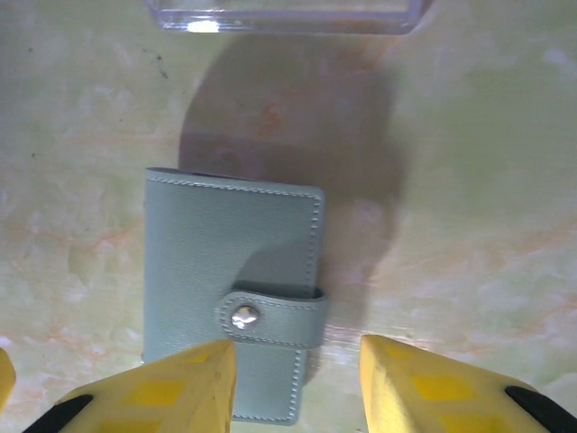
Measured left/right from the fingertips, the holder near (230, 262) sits 2.5 centimeters to the left.
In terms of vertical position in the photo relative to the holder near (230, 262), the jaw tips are further down.
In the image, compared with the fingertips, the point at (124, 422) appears lower.
